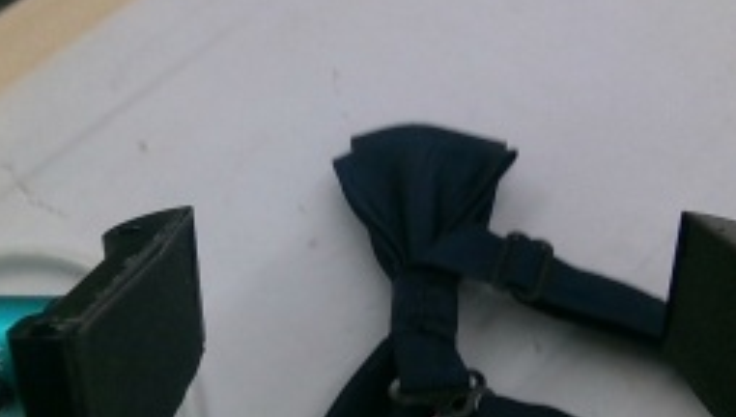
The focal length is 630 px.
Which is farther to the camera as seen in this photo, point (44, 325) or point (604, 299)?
point (604, 299)

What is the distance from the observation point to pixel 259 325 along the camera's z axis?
0.182 meters

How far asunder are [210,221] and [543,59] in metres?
0.120

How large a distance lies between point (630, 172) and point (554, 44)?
5.2 centimetres

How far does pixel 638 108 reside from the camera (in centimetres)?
19.3

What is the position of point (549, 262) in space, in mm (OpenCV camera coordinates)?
(46, 14, 160)

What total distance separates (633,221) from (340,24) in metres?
0.121

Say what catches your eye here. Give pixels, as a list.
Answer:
- navy bow tie (415, 346)

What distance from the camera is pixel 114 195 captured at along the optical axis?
0.689 feet

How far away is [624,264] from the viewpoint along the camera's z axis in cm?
17.2

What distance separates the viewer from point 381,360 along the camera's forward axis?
15.5 centimetres

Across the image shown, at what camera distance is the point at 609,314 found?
15.3cm

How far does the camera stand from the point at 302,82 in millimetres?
218

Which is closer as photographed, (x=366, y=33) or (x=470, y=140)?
(x=470, y=140)

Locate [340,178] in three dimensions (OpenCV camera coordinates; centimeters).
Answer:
(-0.8, -0.9, 18.5)

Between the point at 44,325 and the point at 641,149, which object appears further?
the point at 641,149

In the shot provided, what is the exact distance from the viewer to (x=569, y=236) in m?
0.178

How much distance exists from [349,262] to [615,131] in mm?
90
